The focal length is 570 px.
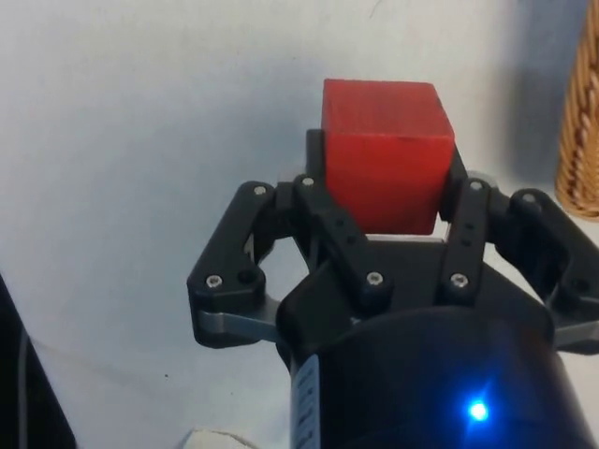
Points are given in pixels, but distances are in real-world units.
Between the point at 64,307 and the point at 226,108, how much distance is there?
251mm

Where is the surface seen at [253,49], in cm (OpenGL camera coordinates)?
(-3.0, 11.5, -35.5)

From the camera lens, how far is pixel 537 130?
380 millimetres

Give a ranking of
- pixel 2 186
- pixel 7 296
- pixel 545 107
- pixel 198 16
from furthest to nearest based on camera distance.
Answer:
pixel 7 296, pixel 2 186, pixel 545 107, pixel 198 16

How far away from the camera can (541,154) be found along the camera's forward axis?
0.391 metres

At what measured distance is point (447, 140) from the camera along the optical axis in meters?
0.188

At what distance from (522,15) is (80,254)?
366mm

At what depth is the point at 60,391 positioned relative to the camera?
0.581m

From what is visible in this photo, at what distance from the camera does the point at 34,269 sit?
1.571 feet

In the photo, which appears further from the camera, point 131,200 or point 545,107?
point 131,200

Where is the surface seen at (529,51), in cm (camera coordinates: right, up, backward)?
(13.8, 11.1, -34.8)

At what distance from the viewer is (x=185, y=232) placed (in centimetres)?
44.7

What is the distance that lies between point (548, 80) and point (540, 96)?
0.43 inches

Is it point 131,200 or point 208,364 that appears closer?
point 131,200

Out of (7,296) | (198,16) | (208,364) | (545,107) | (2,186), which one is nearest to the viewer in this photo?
(198,16)

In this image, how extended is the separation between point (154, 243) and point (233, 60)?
169 millimetres

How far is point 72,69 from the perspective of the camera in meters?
0.369

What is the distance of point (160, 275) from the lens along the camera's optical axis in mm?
477

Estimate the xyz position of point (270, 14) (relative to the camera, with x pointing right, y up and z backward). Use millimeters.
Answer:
(-18, 131, -341)

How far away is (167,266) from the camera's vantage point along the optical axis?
1.543ft

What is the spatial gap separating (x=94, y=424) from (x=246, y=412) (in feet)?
0.548

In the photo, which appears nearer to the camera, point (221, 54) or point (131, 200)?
point (221, 54)

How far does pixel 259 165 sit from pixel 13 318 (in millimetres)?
279
